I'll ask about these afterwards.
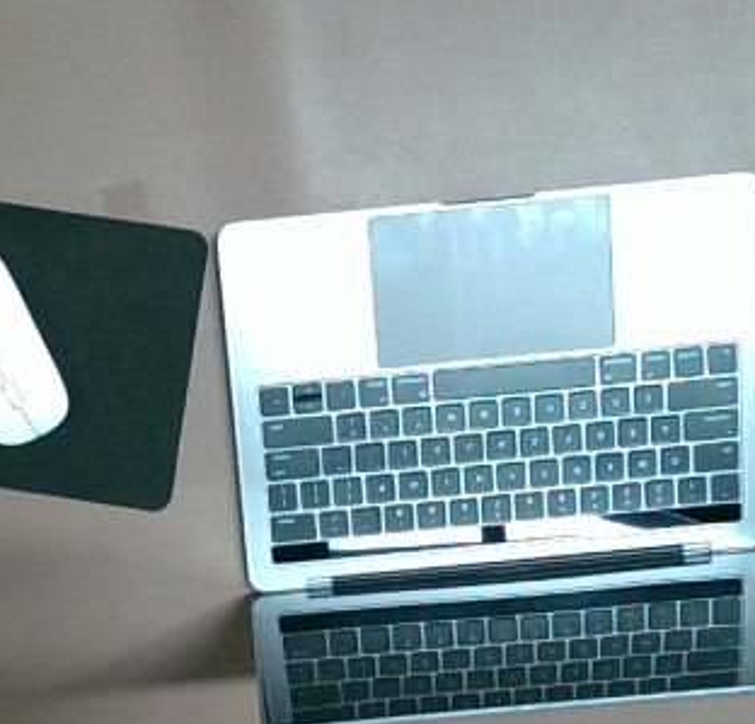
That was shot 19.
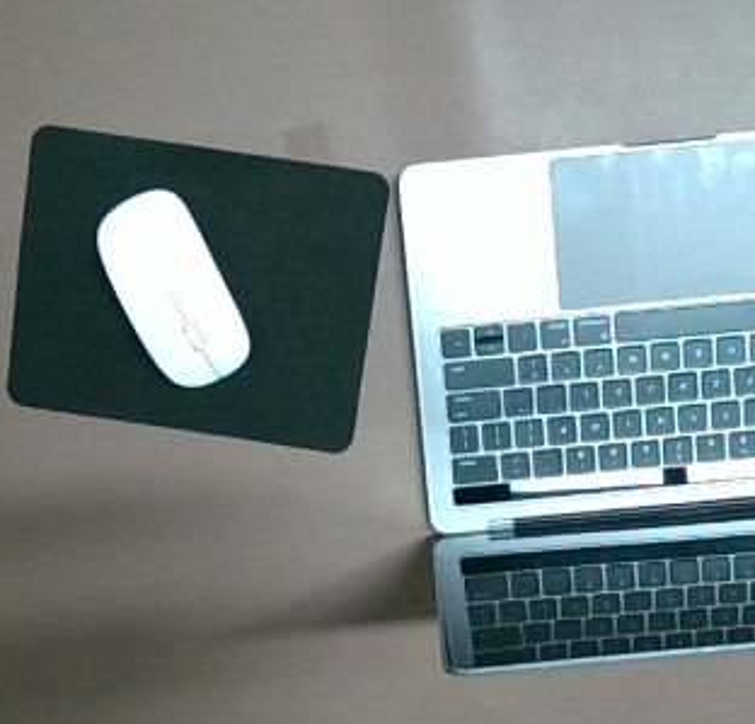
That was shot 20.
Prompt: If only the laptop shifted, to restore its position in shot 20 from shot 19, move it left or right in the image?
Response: right

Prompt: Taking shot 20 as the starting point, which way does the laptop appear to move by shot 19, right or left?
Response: left

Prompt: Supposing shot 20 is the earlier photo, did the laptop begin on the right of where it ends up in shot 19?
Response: yes

